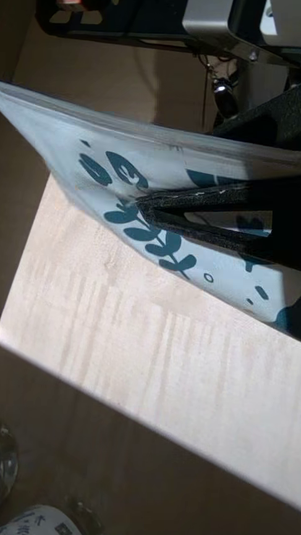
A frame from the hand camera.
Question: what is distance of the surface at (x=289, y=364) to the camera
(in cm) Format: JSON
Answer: {"answer_cm": 24.5}

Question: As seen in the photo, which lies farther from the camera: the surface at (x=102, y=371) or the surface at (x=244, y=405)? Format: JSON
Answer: {"answer": "surface at (x=102, y=371)"}

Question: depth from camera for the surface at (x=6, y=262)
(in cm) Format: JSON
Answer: {"answer_cm": 138.3}

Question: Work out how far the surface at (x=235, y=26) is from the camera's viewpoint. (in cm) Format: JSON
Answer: {"answer_cm": 38.5}

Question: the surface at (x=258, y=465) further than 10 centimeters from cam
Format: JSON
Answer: {"answer": true}

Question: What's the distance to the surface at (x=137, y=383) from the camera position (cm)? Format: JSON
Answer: {"answer_cm": 28.7}

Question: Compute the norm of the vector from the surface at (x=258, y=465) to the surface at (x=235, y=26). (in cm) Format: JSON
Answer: {"answer_cm": 39.0}

